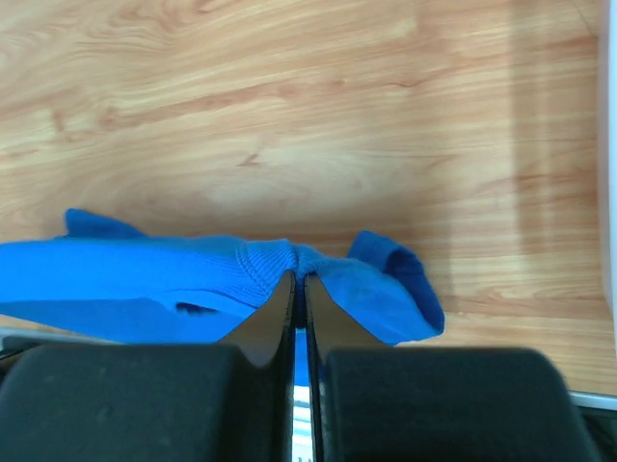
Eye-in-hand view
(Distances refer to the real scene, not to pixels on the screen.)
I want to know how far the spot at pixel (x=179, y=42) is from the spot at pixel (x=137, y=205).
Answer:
Somewhere around 18.3 cm.
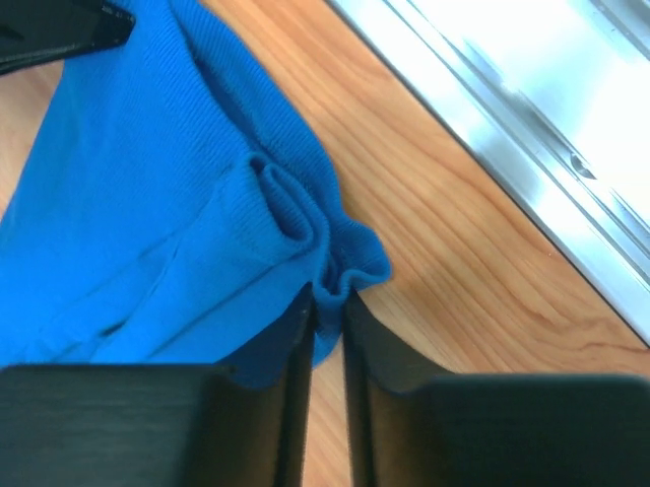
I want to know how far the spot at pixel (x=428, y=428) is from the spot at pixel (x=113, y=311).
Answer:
Somewhere around 20.4 cm.
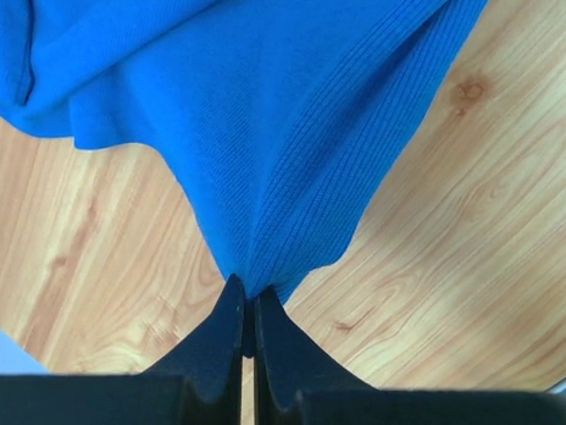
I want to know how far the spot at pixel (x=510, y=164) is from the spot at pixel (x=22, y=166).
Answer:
Somewhere around 27.9 cm.
